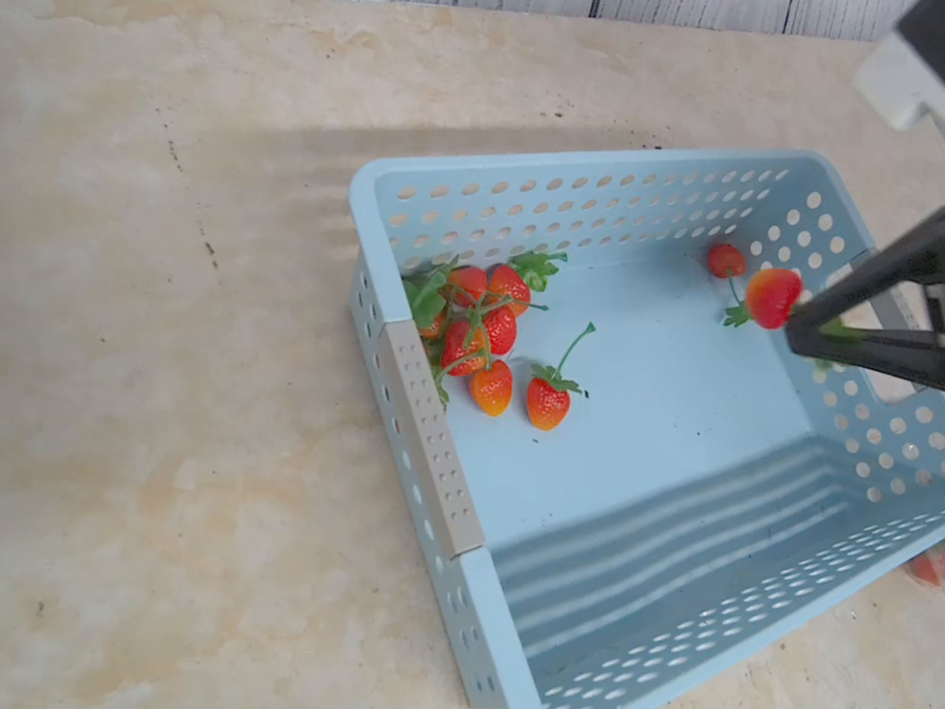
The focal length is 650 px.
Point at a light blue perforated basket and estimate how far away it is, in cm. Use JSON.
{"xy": [635, 541], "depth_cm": 32.5}
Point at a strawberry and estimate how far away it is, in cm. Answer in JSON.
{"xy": [551, 388], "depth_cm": 31.6}
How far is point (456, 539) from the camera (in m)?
0.208
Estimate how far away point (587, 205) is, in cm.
32.2
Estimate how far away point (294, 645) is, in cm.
25.0
